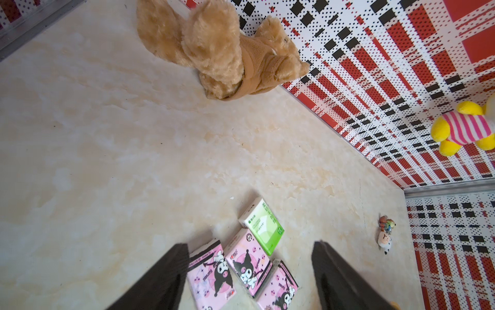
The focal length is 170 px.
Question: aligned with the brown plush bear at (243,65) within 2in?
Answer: no

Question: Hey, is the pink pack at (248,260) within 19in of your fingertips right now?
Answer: yes

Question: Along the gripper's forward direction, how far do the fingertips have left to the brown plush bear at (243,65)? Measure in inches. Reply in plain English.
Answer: The fingertips would draw even with the brown plush bear at (243,65) after a forward move of 9.2in.

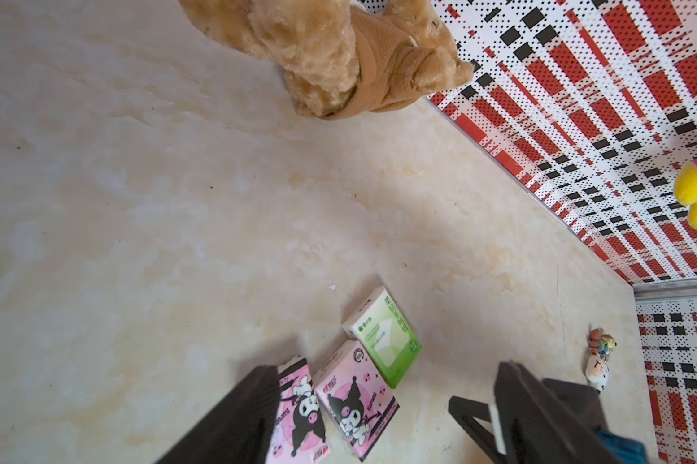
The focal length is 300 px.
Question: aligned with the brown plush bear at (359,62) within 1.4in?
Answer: no

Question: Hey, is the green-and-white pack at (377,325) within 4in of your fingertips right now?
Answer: no

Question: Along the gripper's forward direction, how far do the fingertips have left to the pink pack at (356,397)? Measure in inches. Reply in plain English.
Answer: The fingertips would draw even with the pink pack at (356,397) after a forward move of 4.1in.

